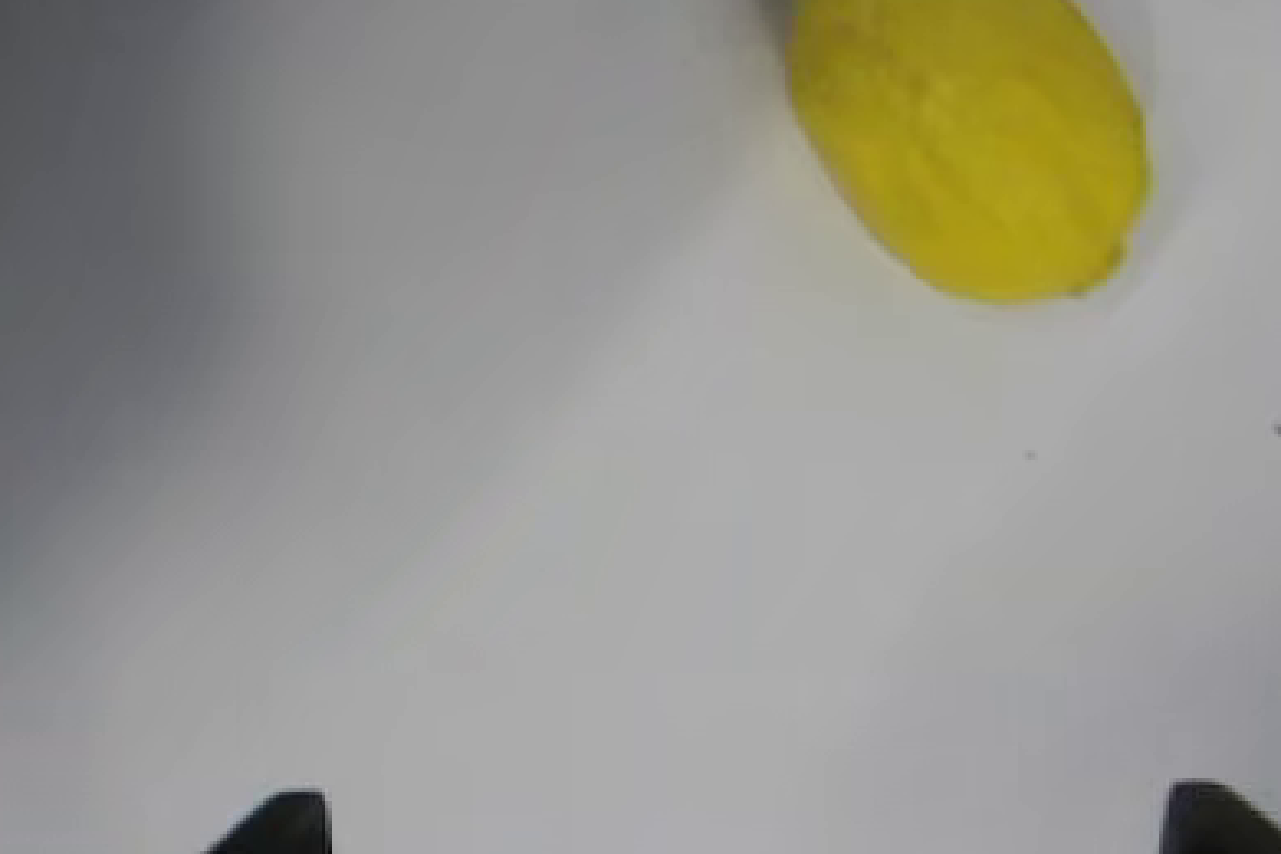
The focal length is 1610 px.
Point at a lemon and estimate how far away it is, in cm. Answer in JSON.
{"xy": [970, 103], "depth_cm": 23.8}
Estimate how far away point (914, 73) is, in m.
0.24
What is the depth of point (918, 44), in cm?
23.7
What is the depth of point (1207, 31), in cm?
29.1
